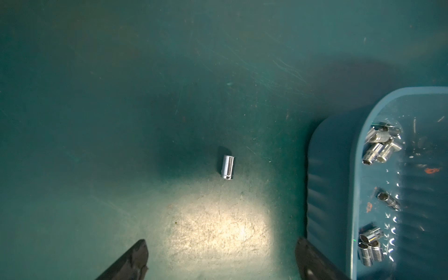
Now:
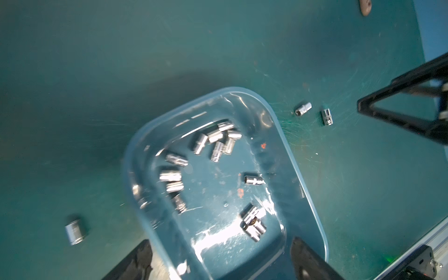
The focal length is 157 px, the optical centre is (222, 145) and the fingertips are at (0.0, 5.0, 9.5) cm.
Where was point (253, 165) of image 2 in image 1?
[391, 186]
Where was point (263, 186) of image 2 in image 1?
[393, 213]
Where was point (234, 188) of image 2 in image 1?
[365, 199]
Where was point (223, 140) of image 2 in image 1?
[384, 145]
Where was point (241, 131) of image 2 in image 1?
[402, 145]
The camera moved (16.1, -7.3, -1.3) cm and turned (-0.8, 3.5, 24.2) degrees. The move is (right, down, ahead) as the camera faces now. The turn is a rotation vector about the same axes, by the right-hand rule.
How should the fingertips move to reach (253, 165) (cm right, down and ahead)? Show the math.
Same point in image 1: (391, 186)
Lens distortion: small
Without the rotation = (391, 186) rotated by (0.8, -3.5, -24.2) degrees = (373, 115)
Disparity in x = 373 − 253 = 120 px
Pixels from centre = 373 − 222 = 151 px
Depth = (focal length × move right − pixels from centre × move ahead) ÷ disparity = (157 × 16.1 − 151 × (-1.3)) ÷ 120 = (2527.7 − (-196.3)) ÷ 120 = 2724 ÷ 120 = 22.7 cm
Right of the camera = (x − centre x) × depth ÷ focal length = (253 − 222) × 22.7 ÷ 157 = 4.5 cm
Down from the camera = (y − centre y) × depth ÷ focal length = (165 − 145) × 22.7 ÷ 157 = 2.9 cm
Offset = (right, down, depth) − fingertips = (4.5, 2.9, 22.7) − (0.0, 5.0, 9.5) = (4.5, -2.1, 13.2) cm
Between the fingers? no
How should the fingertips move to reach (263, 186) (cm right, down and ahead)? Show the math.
Same point in image 1: (393, 213)
Lens distortion: small
Without the rotation = (393, 213) rotated by (0.8, -3.5, -24.2) degrees = (384, 137)
Disparity in x = 384 − 263 = 121 px
Pixels from centre = 384 − 222 = 162 px
Depth = (focal length × move right − pixels from centre × move ahead) ÷ disparity = (157 × 16.1 − 162 × (-1.3)) ÷ 121 = (2527.7 − (-210.6)) ÷ 121 = 2738.3 ÷ 121 = 22.6 cm
Right of the camera ≈ 6.0 cm
Down from the camera ≈ 5.6 cm
Offset = (right, down, depth) − fingertips = (6.0, 5.6, 22.6) − (0.0, 5.0, 9.5) = (6.0, 0.6, 13.1) cm
Between the fingers? no
